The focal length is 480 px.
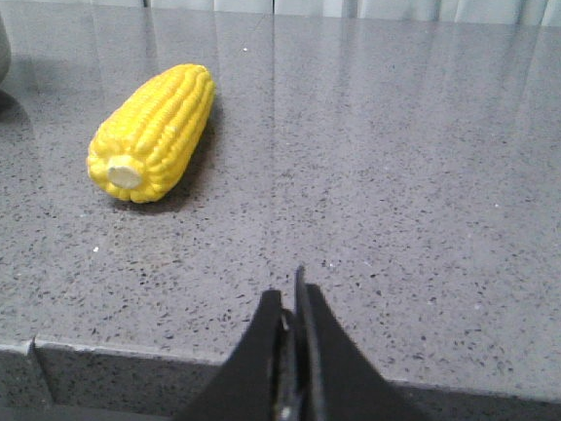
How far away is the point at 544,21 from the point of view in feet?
2.239

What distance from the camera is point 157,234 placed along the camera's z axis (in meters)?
0.250

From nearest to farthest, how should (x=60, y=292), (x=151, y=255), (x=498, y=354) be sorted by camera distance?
(x=498, y=354), (x=60, y=292), (x=151, y=255)

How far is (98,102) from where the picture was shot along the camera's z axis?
399 mm

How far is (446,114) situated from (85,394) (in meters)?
0.329

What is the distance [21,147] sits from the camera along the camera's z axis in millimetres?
328

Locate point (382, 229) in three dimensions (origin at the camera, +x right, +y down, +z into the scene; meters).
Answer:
(0.054, 0.010, 0.257)

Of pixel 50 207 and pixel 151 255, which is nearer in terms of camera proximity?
pixel 151 255

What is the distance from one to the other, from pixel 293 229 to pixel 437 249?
0.243 ft

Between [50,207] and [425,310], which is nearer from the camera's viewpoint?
[425,310]

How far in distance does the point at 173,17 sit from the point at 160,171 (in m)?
0.506

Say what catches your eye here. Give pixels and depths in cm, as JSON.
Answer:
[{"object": "corn", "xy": [155, 132], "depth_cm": 25.4}]

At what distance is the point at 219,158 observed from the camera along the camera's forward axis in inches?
12.67

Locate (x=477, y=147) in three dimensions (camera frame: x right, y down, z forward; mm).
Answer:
(141, -45, 342)

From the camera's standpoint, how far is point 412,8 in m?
0.687

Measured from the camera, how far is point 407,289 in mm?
219

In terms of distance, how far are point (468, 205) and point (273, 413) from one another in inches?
9.45

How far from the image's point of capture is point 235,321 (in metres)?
0.201
